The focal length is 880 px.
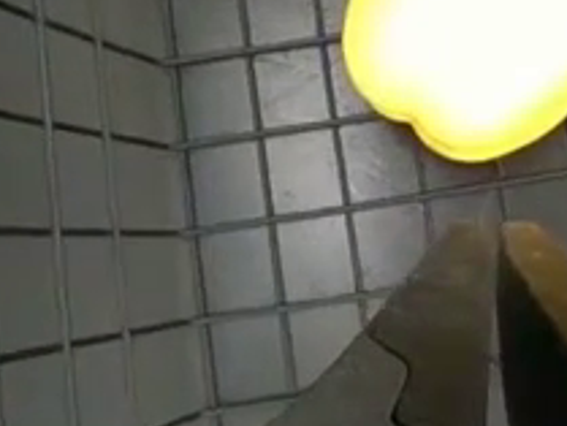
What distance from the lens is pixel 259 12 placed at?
299 mm

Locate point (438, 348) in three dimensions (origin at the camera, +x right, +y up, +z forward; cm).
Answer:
(1.3, -1.1, 7.3)

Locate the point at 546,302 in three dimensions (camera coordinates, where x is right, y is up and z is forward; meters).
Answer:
(0.024, -0.008, 0.080)

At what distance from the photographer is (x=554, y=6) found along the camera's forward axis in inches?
8.44

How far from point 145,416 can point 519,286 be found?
227mm

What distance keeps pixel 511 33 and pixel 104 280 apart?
158 mm

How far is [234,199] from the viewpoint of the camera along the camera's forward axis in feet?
0.975

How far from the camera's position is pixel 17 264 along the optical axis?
0.308 meters

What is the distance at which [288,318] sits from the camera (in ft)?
0.959

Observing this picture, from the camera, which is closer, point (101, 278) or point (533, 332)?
point (533, 332)

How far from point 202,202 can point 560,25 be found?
134 mm

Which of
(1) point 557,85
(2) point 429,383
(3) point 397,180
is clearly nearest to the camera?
(2) point 429,383

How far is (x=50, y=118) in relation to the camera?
234mm

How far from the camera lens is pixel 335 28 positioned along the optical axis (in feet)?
0.966

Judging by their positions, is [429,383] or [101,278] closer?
[429,383]

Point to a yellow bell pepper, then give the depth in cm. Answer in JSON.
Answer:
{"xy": [492, 9], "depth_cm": 21.5}

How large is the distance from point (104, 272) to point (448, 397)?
0.810ft

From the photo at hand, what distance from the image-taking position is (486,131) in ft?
0.745
